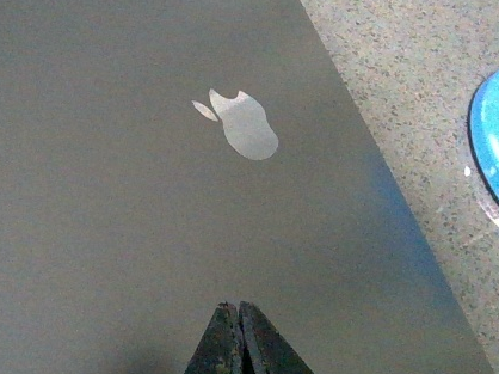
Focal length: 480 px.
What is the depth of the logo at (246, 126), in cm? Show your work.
True span ≈ 4.2 cm
Endpoints: (213, 90), (273, 154)
Apparent span = sqrt((273 - 213)^2 + (154 - 90)^2) = 88 px
Distance from the camera = focal length * true span / apparent span = 480 * 4.2 / 88 = 22.9 cm
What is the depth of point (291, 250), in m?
0.204
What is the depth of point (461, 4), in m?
0.327
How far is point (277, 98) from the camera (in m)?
0.243
